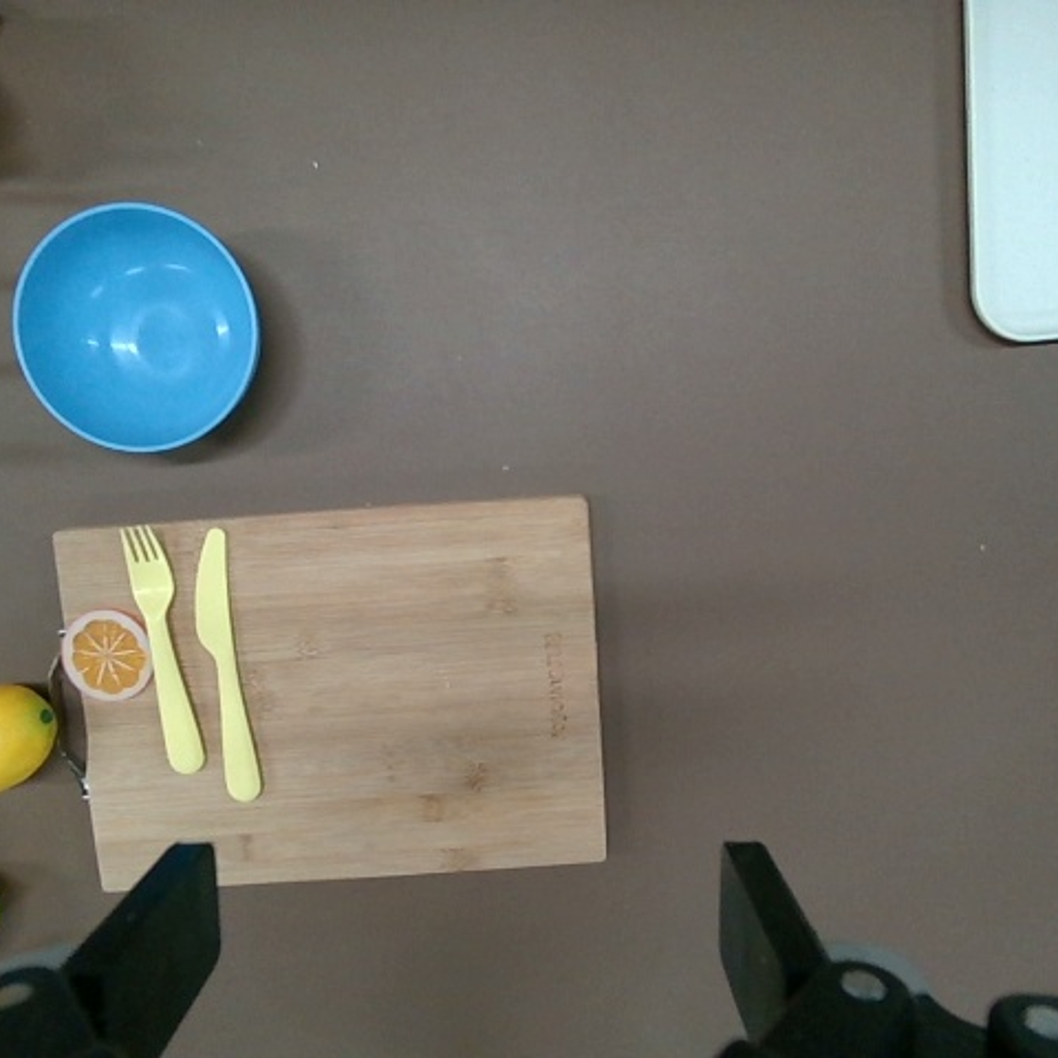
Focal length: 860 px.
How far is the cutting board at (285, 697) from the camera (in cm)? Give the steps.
Actual size ≈ 32.3 cm
Endpoints: (85, 710), (598, 679)
Size in pixels = sqrt((598 - 85)^2 + (710 - 679)^2) = 514 px
Distance from the camera = focal length * actual size / size in pixels = 860 * 32.3 / 514 = 54.0 cm
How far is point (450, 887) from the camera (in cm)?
56.6
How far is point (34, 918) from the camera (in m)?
0.565
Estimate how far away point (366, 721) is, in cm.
53.8
